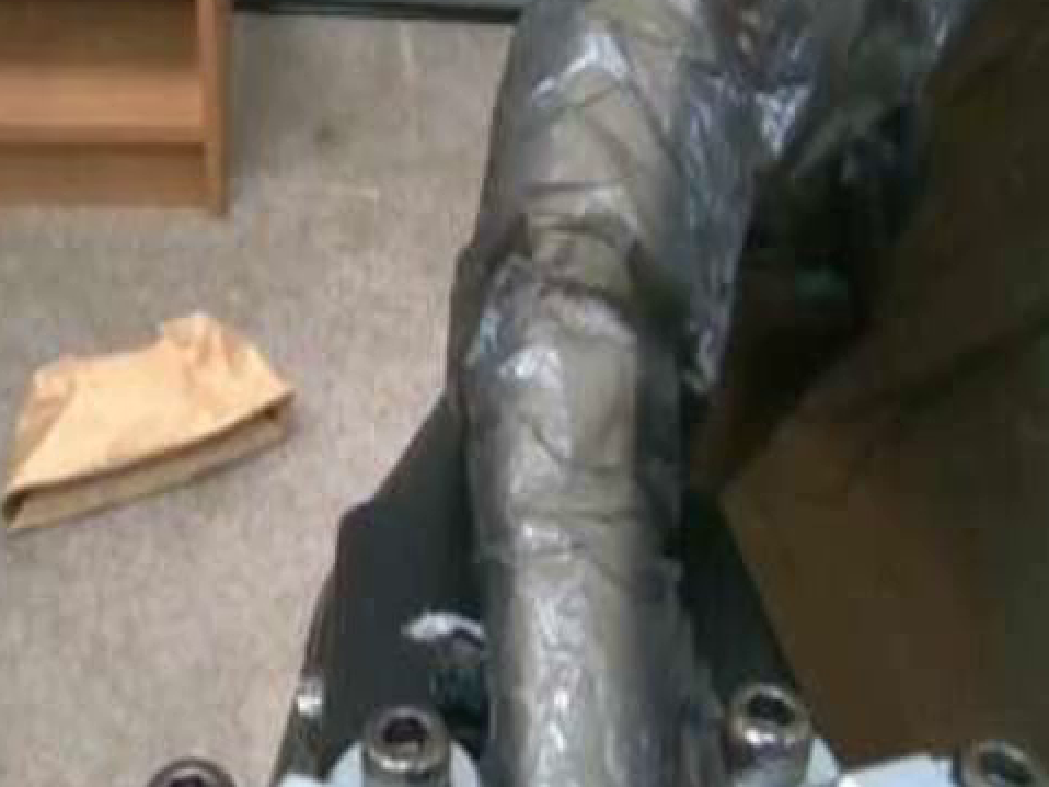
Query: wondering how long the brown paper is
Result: 18.0cm
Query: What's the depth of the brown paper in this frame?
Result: 71.2cm
